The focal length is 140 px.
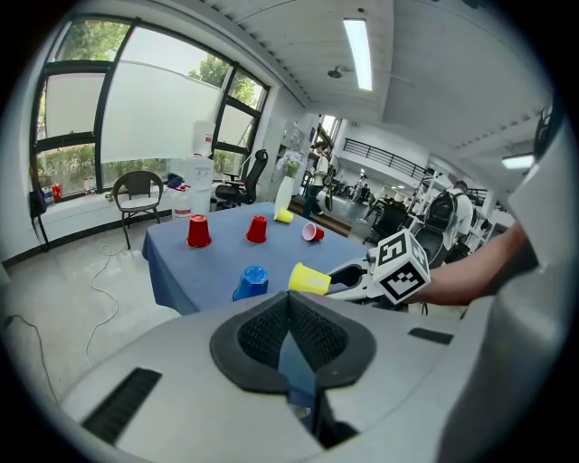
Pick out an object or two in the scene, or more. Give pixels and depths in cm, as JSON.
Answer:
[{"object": "yellow cup", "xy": [309, 279], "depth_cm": 26.7}, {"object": "upside-down blue cup", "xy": [251, 283], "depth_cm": 21.7}]

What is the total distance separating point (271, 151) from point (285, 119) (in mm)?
673

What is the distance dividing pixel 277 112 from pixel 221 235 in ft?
10.39

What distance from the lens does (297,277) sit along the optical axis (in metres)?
0.27

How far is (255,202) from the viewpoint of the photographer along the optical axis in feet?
9.62

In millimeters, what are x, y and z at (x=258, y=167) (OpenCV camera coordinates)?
(-403, -821, 1808)

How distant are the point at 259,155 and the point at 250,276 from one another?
6.380 feet

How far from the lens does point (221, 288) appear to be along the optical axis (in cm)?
26.6

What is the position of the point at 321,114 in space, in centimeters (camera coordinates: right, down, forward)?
(92.5, -299.3, 298.7)

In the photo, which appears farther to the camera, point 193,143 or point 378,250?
point 193,143

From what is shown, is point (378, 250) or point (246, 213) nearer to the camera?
point (378, 250)

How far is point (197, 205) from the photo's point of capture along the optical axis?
64.70 inches

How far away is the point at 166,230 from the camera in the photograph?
35.6cm

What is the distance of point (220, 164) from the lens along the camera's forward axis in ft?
8.10

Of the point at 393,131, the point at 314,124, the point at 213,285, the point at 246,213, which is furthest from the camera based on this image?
the point at 314,124

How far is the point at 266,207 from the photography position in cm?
80.1

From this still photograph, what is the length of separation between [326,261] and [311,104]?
4300 mm

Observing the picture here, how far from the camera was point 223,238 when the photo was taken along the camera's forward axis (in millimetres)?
424
